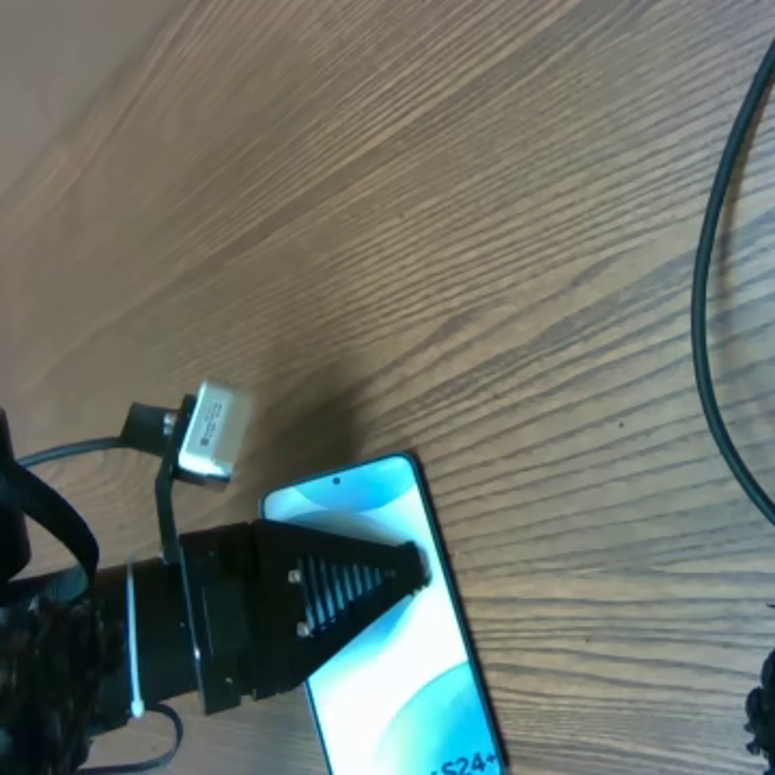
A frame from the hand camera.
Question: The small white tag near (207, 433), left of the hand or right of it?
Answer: left

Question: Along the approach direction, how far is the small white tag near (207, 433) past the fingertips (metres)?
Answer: about 0.190 m

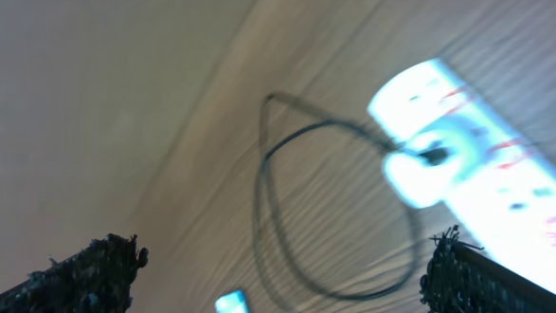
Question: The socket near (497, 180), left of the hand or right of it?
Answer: right

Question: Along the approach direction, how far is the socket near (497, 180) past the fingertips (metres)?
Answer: about 0.117 m

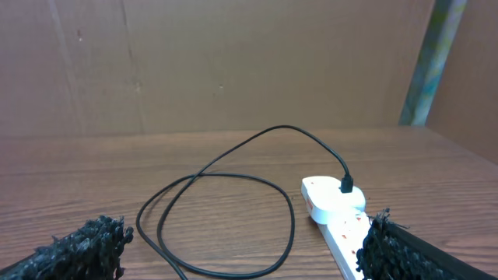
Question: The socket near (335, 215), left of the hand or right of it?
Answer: right

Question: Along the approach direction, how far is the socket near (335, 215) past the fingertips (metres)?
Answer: about 0.169 m

